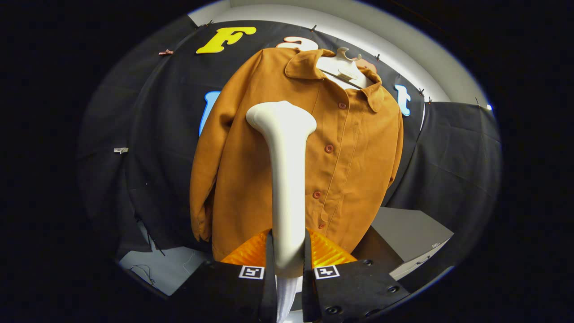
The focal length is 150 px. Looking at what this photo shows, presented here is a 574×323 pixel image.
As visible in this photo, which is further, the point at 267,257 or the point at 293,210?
the point at 293,210

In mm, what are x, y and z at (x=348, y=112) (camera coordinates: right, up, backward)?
(112, 122, -249)

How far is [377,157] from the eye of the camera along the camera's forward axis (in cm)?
28.0

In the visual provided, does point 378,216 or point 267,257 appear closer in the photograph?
point 267,257

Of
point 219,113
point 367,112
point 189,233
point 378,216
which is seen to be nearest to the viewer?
point 219,113

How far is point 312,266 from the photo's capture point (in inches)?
2.85

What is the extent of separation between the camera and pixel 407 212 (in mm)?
463

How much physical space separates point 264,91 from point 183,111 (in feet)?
1.795

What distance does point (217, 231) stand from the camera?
244 mm

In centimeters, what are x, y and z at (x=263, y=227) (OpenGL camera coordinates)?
(-5.1, -13.2, -26.0)

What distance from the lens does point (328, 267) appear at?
6.4cm

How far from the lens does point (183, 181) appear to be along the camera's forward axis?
589 millimetres

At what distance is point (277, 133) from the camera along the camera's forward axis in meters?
0.141

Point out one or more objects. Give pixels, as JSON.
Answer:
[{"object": "pale hanger", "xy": [343, 67]}]

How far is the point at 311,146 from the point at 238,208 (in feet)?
0.608

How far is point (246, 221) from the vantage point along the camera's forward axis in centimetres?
25.1

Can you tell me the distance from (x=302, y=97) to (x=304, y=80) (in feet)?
0.139

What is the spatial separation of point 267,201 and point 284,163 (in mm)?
147
